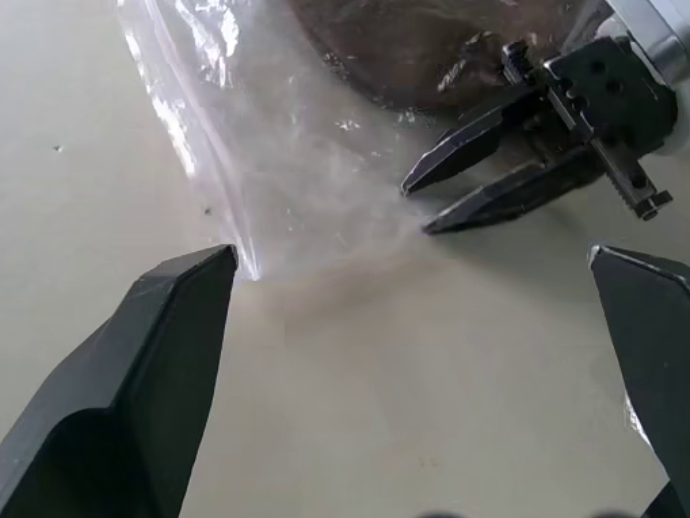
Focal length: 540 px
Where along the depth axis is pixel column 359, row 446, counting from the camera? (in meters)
0.155 m
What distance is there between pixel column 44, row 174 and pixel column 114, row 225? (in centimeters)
3.0 cm
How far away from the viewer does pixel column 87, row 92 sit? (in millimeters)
194 mm
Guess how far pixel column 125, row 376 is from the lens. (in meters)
0.063 m
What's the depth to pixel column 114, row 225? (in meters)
0.172 m
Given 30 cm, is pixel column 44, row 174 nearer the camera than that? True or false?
True
